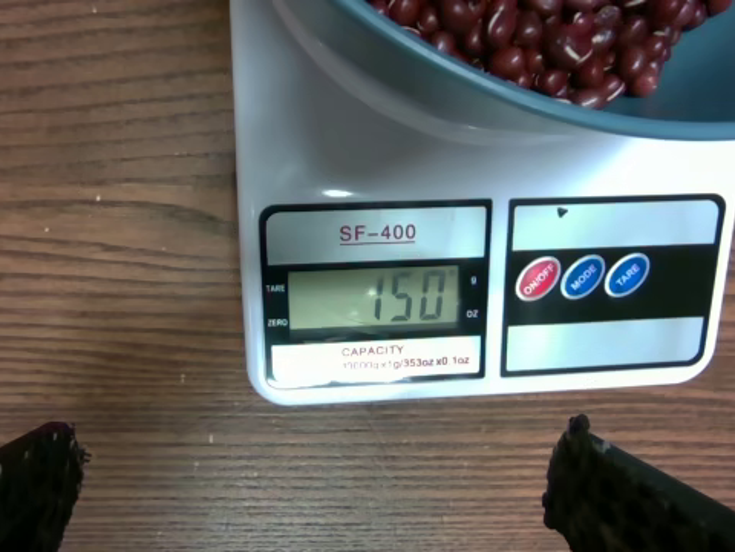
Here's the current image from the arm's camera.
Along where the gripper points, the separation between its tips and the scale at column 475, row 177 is 74 millimeters.
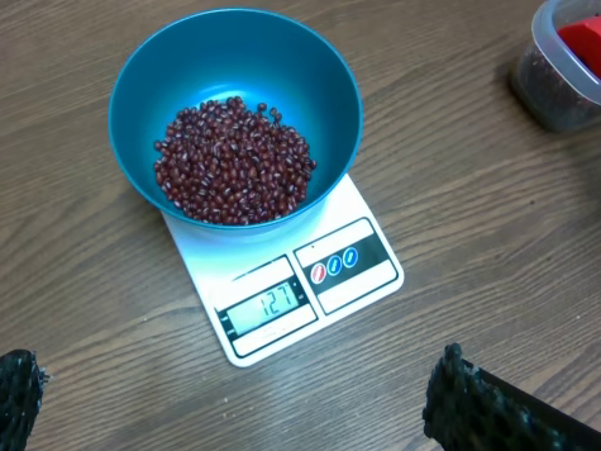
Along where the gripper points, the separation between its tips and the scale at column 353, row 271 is 204 millimeters.
